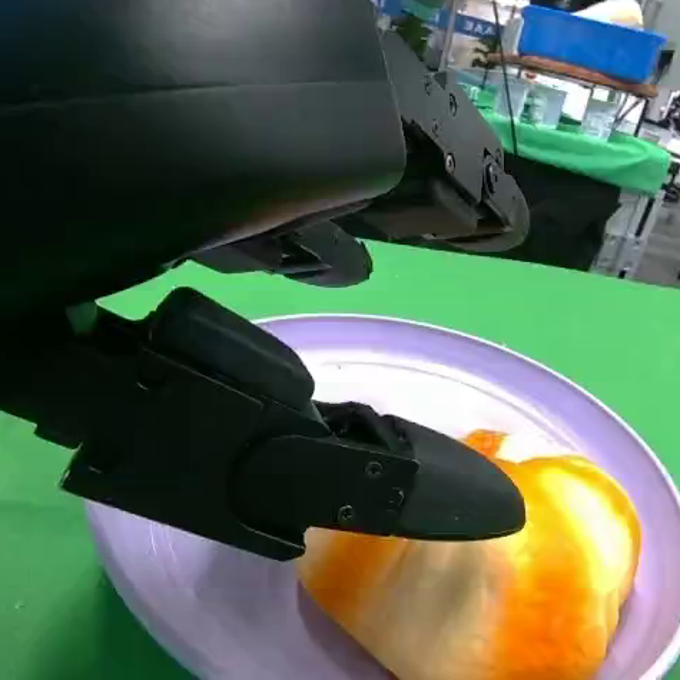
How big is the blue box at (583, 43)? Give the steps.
Actual span ≈ 23.2 cm
Opposite edges: (522, 29), (657, 61)
Span in the image = √((657 − 522)² + (61 − 29)²) = 139 px
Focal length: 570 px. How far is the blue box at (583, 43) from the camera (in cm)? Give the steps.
Distance = focal length × actual span / span in the image = 570 × 23.2 / 139 = 95.1 cm
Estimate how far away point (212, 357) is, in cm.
9.0
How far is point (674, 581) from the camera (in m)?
0.170
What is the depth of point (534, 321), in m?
0.391
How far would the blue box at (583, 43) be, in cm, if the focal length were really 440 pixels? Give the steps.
Distance = focal length × actual span / span in the image = 440 × 23.2 / 139 = 73.4 cm
